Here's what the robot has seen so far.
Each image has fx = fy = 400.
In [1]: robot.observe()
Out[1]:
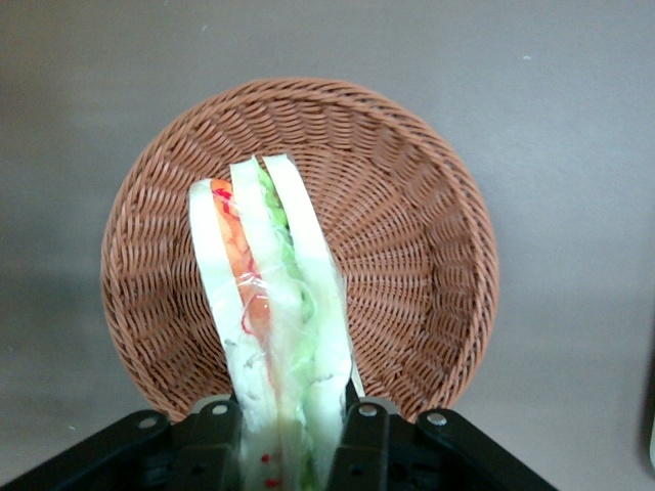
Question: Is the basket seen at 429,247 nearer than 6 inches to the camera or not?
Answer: no

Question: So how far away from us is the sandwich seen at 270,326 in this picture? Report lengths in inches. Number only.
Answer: 5.3

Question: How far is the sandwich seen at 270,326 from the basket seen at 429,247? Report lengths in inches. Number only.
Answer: 8.7

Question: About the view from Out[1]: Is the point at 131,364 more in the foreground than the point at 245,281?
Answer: no

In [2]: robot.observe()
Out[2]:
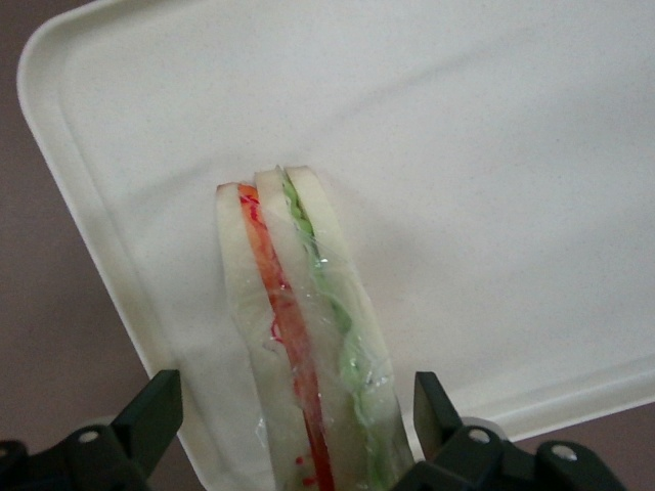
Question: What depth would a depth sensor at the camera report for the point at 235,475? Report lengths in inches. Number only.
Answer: 9.0

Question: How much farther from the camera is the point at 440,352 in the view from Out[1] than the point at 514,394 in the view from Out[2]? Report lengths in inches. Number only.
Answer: 3.4

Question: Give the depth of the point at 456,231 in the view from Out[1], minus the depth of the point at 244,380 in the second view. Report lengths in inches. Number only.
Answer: 3.0

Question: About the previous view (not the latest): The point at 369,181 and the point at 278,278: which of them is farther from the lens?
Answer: point at 369,181

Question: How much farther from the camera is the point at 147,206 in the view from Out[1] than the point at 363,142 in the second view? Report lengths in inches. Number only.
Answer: 4.4

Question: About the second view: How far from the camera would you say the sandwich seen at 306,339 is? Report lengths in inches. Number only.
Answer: 5.6

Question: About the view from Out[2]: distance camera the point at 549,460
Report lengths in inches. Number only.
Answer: 3.7

